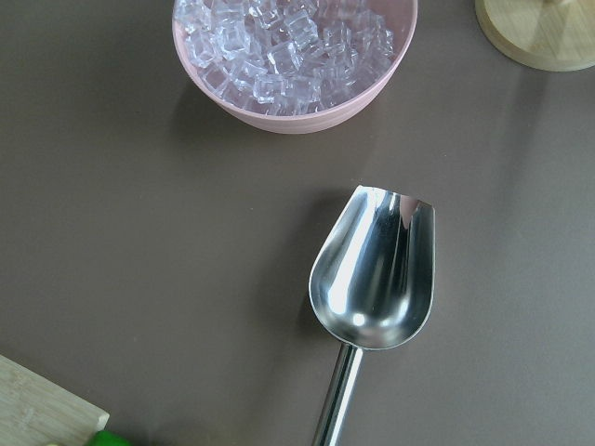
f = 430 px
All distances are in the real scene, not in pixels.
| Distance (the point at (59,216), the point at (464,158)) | 40 centimeters |
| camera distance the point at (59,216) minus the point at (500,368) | 7 centimeters |
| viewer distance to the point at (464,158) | 40 centimeters |
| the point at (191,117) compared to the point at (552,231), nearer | the point at (552,231) |
